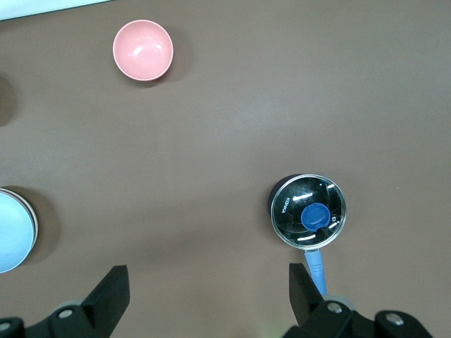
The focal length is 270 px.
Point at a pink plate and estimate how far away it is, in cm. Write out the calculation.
Location: (143, 49)
Edge pixels: (113, 50), (173, 50)
Apparent size = 173 - 113 = 60 px
Real size ≈ 13.6 cm
Depth = focal length * real size / apparent size = 270 * 13.6 / 60 = 61.2 cm
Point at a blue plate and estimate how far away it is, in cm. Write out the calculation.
Location: (17, 225)
Edge pixels: (18, 196), (18, 265)
Apparent size = 265 - 196 = 69 px
Real size ≈ 16.5 cm
Depth = focal length * real size / apparent size = 270 * 16.5 / 69 = 64.6 cm
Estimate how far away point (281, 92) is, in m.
0.670
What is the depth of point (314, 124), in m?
0.677
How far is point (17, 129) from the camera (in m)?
0.674
